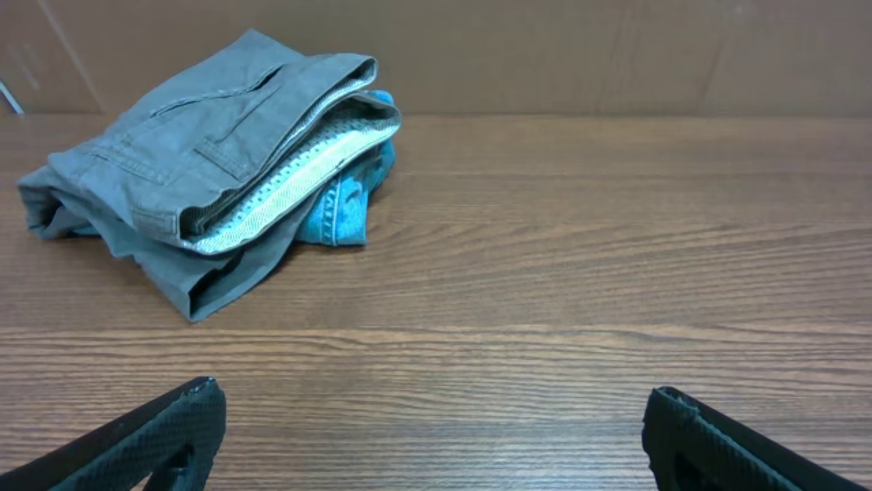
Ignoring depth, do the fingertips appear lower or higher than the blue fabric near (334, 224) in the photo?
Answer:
Lower
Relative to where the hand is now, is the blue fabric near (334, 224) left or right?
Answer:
Left
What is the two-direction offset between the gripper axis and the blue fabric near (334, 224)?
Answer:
Left: 8.5 cm; down: 7.1 cm
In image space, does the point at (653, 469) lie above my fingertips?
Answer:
No
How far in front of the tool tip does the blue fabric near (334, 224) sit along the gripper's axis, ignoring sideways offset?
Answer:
26.3 cm
